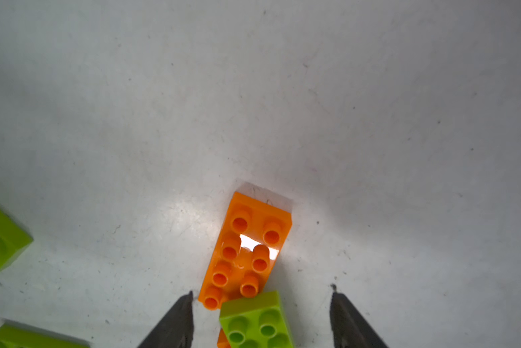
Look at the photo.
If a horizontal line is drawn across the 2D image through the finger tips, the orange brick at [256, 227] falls above it.
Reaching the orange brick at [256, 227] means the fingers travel 1 cm left, 2 cm up and 3 cm forward.
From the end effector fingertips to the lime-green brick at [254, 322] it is 3 cm.
